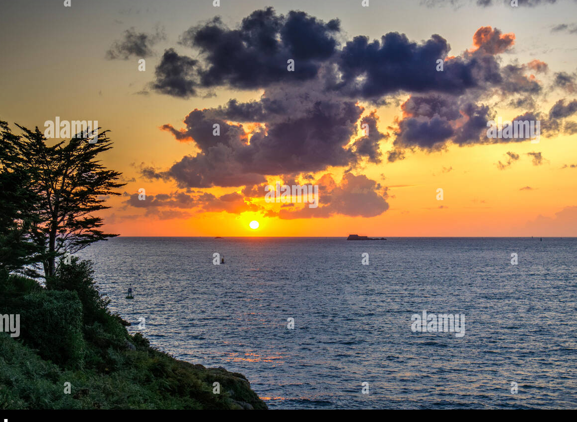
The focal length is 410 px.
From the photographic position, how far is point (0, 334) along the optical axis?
62.7ft

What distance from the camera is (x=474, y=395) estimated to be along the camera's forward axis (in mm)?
35891

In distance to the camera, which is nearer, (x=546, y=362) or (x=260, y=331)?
(x=546, y=362)

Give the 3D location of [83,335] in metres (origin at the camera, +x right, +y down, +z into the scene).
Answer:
(-12.32, 7.51, 24.67)

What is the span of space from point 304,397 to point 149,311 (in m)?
44.4

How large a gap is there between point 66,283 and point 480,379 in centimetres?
3774

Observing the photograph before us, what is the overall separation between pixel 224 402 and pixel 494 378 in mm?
29415

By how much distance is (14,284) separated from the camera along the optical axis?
2604 cm

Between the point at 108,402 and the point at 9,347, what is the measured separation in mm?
4972

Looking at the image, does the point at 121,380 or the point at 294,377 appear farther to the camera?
the point at 294,377

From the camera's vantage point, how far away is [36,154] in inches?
1581

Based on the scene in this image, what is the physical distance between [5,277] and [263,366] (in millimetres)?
27603

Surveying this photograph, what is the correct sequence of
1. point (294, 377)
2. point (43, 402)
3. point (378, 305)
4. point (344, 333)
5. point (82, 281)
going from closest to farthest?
point (43, 402), point (82, 281), point (294, 377), point (344, 333), point (378, 305)

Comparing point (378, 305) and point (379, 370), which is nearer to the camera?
point (379, 370)

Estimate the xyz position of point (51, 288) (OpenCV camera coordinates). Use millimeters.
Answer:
(-16596, 5466, 28913)

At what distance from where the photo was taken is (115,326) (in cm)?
2919

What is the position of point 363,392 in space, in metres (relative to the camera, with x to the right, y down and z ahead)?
(6.68, 16.16, 36.19)

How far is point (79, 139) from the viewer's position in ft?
137

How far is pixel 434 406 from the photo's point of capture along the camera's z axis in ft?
110

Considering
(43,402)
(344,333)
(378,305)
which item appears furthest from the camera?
(378,305)

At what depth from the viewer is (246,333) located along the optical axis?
56.9 meters

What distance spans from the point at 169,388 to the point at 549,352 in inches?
1774

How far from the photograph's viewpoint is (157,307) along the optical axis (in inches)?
2971
